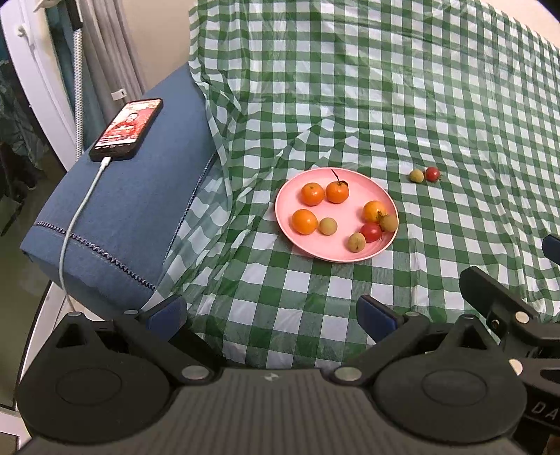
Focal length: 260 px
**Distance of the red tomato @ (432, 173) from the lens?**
447 millimeters

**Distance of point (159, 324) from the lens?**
104 millimeters

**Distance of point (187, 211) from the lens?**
396 millimeters

